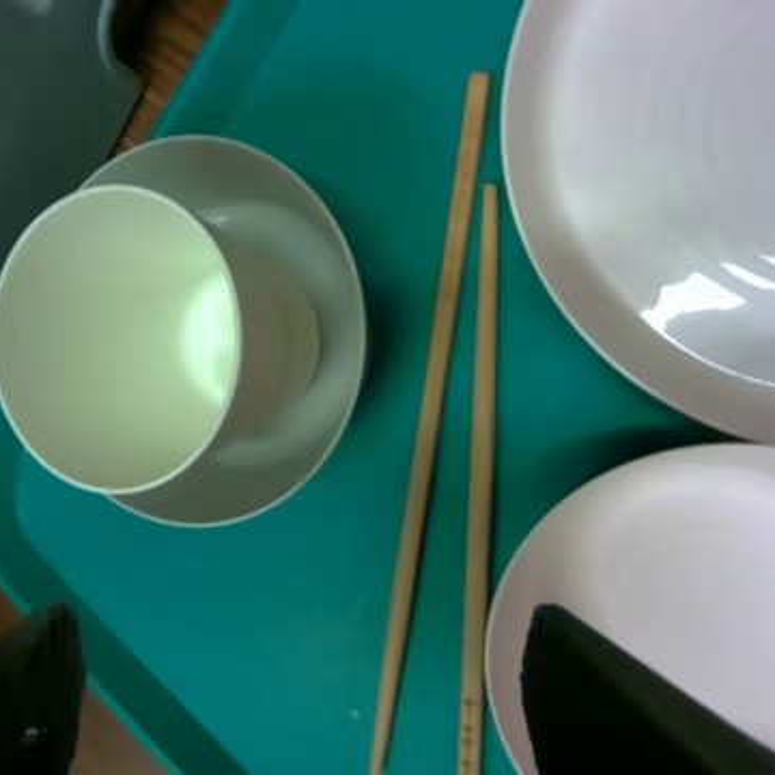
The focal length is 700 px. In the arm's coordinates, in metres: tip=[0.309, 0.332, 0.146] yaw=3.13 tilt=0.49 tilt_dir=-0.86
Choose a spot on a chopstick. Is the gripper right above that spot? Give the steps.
Chopstick: pixel (481, 82)
Where the gripper would land: (450, 461)
Error right in the picture ≈ 0.008 m
Error up in the picture ≈ 0.122 m
Picture right, in the arm's axes = (cos(yaw), sin(yaw)) = (cos(3.13), sin(3.13)) = (-1.000, 0.012)
Picture up, in the arm's axes = (-sin(yaw), cos(yaw)) = (-0.012, -1.000)
Move = error right × picture right + error up × picture up = 0.008 × (-1.000, 0.012) + 0.122 × (-0.012, -1.000) = (-0.009, -0.122) m
Goal = tip + move = (0.309, 0.332) + (-0.009, -0.122) = (0.300, 0.210) m
Distance to move = √((-0.009)² + (-0.122)²) = 0.122 m
Lined up (within 0.02 m)? 0.122 ≥ 0.02, so no
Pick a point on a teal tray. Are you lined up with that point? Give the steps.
Teal tray: pixel (231, 614)
Where the gripper would land: (450, 461)
Error right in the picture ≈ -0.082 m
Error up in the picture ≈ -0.066 m
Picture right, in the arm's axes = (cos(yaw), sin(yaw)) = (cos(3.13), sin(3.13)) = (-1.000, 0.012)
Picture up, in the arm's axes = (-sin(yaw), cos(yaw)) = (-0.012, -1.000)
Move = error right × picture right + error up × picture up = -0.082 × (-1.000, 0.012) + (-0.066) × (-0.012, -1.000) = (0.083, 0.065) m
Goal = tip + move = (0.309, 0.332) + (0.083, 0.065) = (0.392, 0.397) m
Distance to move = √(0.083² + 0.065²) = 0.105 m
Lined up (within 0.02 m)? 0.105 ≥ 0.02, so no
